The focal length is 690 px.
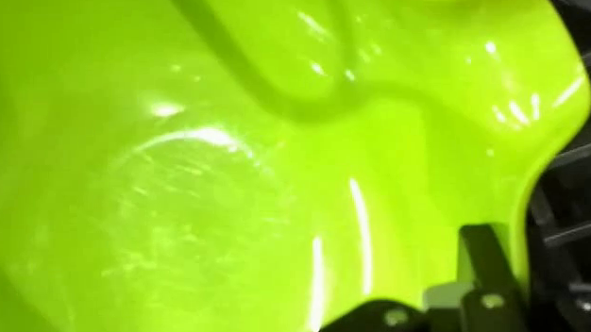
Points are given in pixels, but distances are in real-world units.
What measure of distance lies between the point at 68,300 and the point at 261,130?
0.252 ft

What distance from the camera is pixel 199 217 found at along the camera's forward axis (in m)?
0.216

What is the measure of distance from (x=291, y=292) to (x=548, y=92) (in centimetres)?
9.9

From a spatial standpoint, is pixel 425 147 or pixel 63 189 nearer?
pixel 425 147

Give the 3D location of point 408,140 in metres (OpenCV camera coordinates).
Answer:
(0.032, -0.007, 0.194)

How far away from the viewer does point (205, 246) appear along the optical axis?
216 millimetres

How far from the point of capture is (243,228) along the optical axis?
216mm

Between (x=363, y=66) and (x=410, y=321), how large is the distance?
9.1 centimetres

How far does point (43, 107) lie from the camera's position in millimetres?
210

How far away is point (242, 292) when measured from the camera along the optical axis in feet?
0.706

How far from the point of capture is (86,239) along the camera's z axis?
0.707 feet

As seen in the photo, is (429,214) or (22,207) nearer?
(429,214)

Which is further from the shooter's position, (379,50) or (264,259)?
(264,259)

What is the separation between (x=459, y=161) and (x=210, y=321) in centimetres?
9.2

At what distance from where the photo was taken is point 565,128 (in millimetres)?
158

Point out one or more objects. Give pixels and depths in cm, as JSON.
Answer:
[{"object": "bowl", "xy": [154, 174], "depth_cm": 21.7}]

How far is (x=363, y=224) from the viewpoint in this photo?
20.9cm

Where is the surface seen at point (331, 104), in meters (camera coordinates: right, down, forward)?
(0.011, -0.018, 0.202)
